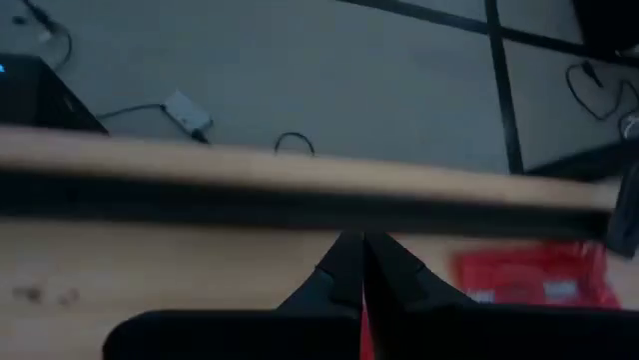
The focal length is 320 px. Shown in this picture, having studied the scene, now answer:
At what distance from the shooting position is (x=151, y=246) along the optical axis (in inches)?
5.96

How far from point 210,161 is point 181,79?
3.262 ft

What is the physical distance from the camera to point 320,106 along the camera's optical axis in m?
1.11

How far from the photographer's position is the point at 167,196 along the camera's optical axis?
147mm

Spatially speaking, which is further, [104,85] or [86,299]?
[104,85]

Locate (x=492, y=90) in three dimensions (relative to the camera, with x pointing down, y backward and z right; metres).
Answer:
(-0.378, -1.333, 0.709)

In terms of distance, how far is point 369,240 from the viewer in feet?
0.29

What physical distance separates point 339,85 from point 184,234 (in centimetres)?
107.2

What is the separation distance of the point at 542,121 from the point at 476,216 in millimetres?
1482

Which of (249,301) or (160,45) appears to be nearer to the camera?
(249,301)

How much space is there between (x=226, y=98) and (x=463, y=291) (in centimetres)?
99.8

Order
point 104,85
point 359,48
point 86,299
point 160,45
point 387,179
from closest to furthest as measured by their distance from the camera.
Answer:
1. point 86,299
2. point 387,179
3. point 104,85
4. point 160,45
5. point 359,48

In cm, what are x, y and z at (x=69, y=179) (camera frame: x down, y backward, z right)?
(-0.1, -13.7, -10.6)

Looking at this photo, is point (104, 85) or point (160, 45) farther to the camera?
point (160, 45)

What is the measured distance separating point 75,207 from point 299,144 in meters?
0.94

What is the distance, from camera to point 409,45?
1285 mm

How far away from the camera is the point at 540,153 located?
1.31 metres

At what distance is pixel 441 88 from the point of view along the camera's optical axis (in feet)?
4.16

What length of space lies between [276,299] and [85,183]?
0.10 meters

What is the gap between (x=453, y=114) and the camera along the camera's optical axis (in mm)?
1247

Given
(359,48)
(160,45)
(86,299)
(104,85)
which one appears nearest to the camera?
(86,299)

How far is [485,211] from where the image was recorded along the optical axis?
0.18 metres

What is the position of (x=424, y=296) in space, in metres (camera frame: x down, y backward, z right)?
(0.021, -0.061, 0.019)
